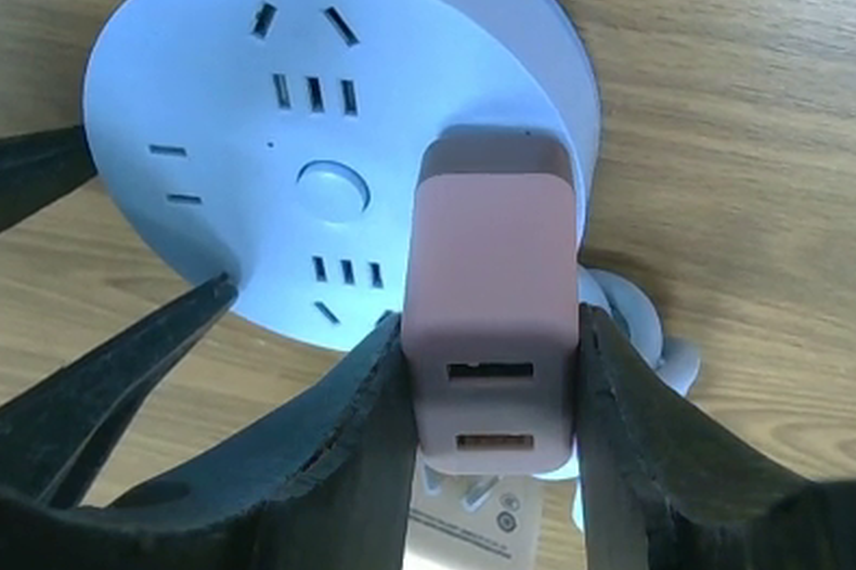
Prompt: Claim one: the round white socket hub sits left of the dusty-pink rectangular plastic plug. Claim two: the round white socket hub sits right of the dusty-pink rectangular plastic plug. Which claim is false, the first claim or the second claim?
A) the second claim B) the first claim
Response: A

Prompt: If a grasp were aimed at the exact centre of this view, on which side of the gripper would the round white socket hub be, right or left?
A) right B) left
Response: B

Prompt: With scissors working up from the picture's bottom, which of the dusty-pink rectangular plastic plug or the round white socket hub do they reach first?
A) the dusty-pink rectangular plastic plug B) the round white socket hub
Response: A

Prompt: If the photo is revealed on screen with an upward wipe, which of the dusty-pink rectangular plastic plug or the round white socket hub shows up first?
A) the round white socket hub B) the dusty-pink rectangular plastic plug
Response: B

